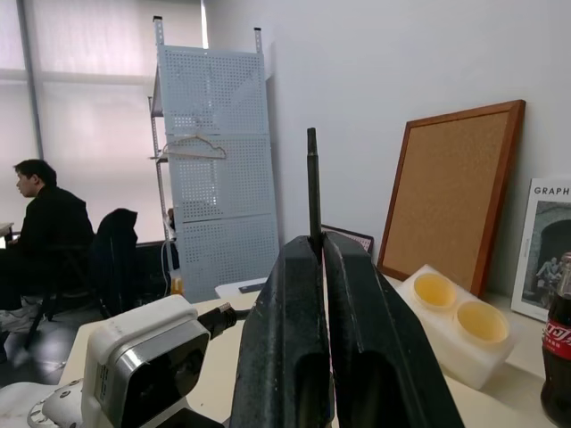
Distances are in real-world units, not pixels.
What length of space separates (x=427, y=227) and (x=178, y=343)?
729 millimetres

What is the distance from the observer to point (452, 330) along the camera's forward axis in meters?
0.43

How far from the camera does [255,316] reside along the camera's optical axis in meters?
0.07

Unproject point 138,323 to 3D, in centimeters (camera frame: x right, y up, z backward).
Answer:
(-6.0, -4.6, -14.8)

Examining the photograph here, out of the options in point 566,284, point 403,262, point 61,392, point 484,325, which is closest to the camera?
point 61,392

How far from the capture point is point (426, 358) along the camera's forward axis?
0.200 feet

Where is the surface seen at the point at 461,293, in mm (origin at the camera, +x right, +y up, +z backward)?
(237, -104, -458)

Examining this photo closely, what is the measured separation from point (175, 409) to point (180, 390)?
15 mm

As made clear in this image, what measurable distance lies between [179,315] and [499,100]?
2.429ft

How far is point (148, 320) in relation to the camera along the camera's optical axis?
15.1 centimetres

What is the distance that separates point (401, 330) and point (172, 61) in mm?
1598

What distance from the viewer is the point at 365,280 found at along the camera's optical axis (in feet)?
0.24

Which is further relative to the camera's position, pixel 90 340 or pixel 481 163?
pixel 481 163

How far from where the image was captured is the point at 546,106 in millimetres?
596

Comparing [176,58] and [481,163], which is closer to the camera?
[481,163]

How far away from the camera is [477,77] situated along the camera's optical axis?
2.319 ft

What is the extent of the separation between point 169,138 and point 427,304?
1286 mm

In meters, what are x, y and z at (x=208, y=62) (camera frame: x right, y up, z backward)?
(-0.310, 0.653, -1.503)

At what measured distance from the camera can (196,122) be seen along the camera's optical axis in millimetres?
1501

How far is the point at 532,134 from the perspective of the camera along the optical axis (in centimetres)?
61.9

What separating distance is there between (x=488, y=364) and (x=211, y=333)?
1.193 feet

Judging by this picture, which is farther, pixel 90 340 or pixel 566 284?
pixel 566 284

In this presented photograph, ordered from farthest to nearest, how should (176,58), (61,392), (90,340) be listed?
(176,58), (61,392), (90,340)
